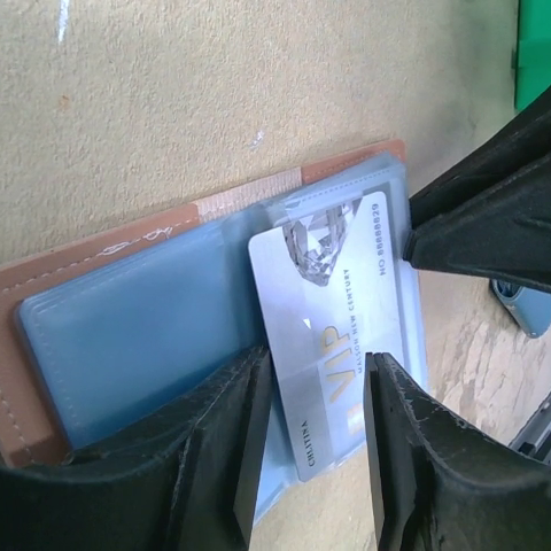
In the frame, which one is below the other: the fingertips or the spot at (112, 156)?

the fingertips

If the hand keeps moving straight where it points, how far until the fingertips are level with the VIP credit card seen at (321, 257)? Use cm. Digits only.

2.4

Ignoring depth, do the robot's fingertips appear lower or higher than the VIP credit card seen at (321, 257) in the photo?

lower

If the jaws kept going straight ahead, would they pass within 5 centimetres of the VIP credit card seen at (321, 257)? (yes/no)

yes

